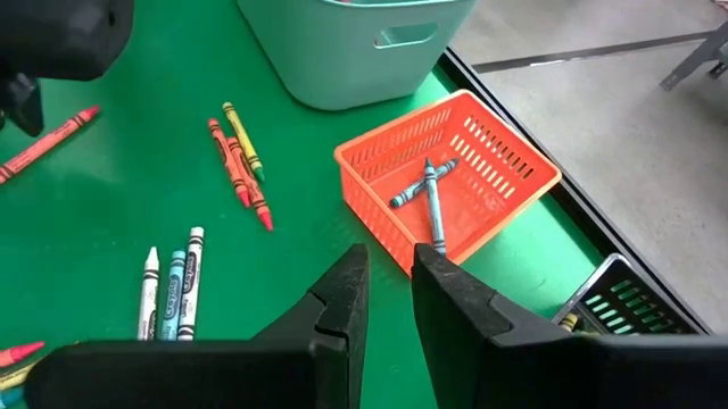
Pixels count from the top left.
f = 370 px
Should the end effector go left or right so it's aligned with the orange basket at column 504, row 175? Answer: right
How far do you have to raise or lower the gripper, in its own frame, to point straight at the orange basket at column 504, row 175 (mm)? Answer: 38 millimetres down
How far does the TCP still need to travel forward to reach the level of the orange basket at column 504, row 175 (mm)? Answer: approx. 219 millimetres
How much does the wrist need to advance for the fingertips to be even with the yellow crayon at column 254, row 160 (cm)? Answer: approx. 20 centimetres
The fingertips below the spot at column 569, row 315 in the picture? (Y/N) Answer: N
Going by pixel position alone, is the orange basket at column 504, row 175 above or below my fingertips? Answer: above
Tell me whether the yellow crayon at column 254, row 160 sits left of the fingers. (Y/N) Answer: Y
